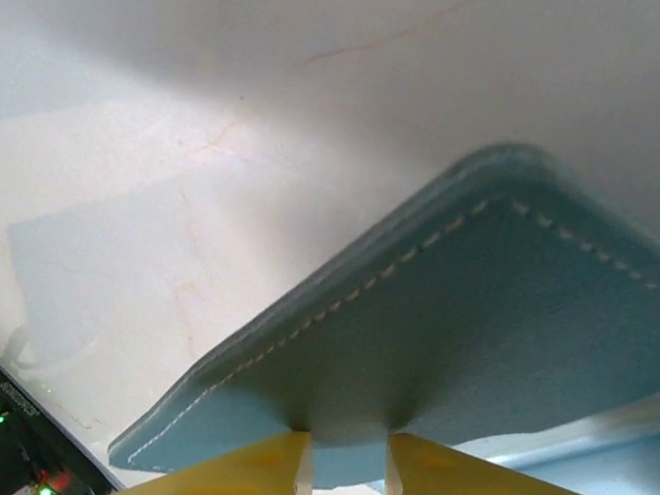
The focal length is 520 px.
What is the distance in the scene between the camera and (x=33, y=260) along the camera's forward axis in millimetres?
258

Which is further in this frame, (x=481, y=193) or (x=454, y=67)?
(x=454, y=67)

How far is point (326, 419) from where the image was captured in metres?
0.088

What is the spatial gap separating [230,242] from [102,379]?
149 mm

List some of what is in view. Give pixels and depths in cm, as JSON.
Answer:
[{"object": "card holder", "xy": [503, 317], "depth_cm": 6.5}]

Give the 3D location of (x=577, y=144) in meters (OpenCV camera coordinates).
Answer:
(0.040, -0.017, 0.084)

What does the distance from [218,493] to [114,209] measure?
0.142 m

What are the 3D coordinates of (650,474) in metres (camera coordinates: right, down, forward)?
(0.060, 0.042, 0.093)

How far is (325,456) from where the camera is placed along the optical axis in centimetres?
10.4

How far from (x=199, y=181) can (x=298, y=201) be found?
38 millimetres

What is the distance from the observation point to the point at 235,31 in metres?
0.123

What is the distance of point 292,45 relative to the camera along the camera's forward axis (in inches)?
4.49

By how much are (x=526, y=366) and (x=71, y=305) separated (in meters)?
0.228

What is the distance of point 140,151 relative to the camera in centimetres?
16.5

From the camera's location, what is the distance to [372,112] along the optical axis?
0.107 meters

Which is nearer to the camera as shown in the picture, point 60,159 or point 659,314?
point 659,314

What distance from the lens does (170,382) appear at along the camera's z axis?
0.683 feet

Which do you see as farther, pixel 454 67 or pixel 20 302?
pixel 20 302
